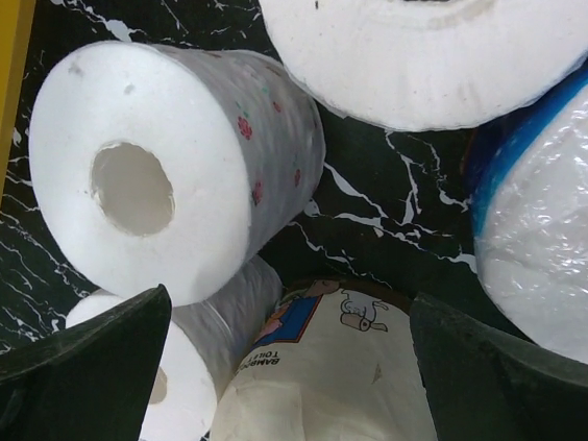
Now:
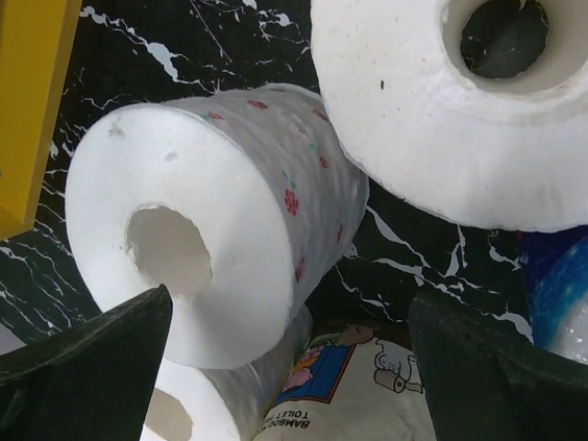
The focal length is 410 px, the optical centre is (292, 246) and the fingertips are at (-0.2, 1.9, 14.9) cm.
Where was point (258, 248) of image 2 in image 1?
[215, 170]
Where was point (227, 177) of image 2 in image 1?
[183, 104]
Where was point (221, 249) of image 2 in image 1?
[181, 178]
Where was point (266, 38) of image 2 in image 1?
[219, 7]
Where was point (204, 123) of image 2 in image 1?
[159, 53]
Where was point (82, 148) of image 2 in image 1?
[44, 92]
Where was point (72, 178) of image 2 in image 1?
[35, 126]
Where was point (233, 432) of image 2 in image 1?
[206, 380]
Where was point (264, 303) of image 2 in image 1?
[224, 226]
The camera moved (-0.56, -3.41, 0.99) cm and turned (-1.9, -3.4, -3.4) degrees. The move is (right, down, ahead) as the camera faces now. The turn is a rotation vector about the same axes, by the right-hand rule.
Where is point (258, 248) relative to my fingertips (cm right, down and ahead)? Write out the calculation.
In image 1: (215, 170)
Lens distortion: small
Corrected for the turn = (215, 170) rotated by (1.9, 3.4, 3.4) degrees = (245, 153)
Parallax in y = 153 - 248 = -95 px
Pixels from centre = 153 - 246 = -93 px
Depth = (focal length * move down - pixels from centre * move ahead) / parallax = (410 * (-3.41) - (-93) * 0.99) / (-95) = (-1398.1 - (-92.07)) / (-95) = -1306.03 / (-95) = 13.7 cm
Right of the camera = (x - centre x) * depth / focal length = (258 - 292) * 13.7 / 410 = -1.1 cm
Down from the camera = (y - centre y) * depth / focal length = (248 - 246) * 13.7 / 410 = 0.1 cm
From the fingertips = (right, down, depth) - fingertips = (-1.1, 0.1, 13.7) - (-0.2, 1.9, 14.9) = (-0.9, -1.8, -1.2) cm
Is that point where the fingertips would close? no
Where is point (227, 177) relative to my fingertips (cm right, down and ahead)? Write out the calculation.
In image 1: (183, 104)
Lens distortion: small
Corrected for the turn = (183, 104) rotated by (1.9, 3.4, 3.4) degrees = (216, 85)
Parallax in y = 85 - 177 = -92 px
Pixels from centre = 85 - 246 = -161 px
Depth = (focal length * move down - pixels from centre * move ahead) / parallax = (410 * (-3.41) - (-161) * 0.99) / (-92) = (-1398.1 - (-159.39)) / (-92) = -1238.71 / (-92) = 13.5 cm
Right of the camera = (x - centre x) * depth / focal length = (227 - 292) * 13.5 / 410 = -2.1 cm
Down from the camera = (y - centre y) * depth / focal length = (177 - 246) * 13.5 / 410 = -2.3 cm
From the fingertips = (right, down, depth) - fingertips = (-2.1, -2.3, 13.5) - (-0.2, 1.9, 14.9) = (-1.9, -4.2, -1.4) cm
Is that point where the fingertips would close? no
